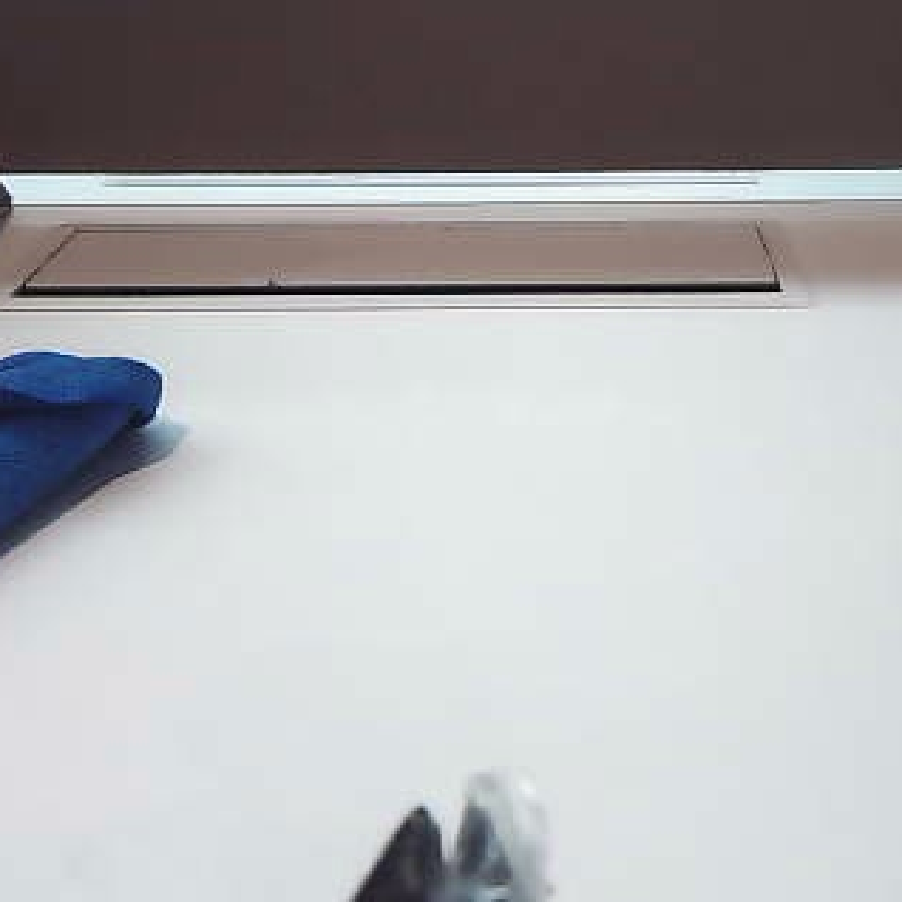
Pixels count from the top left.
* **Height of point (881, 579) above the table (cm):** 0.0
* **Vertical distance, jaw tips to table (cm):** 17.0
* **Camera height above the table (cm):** 24.3
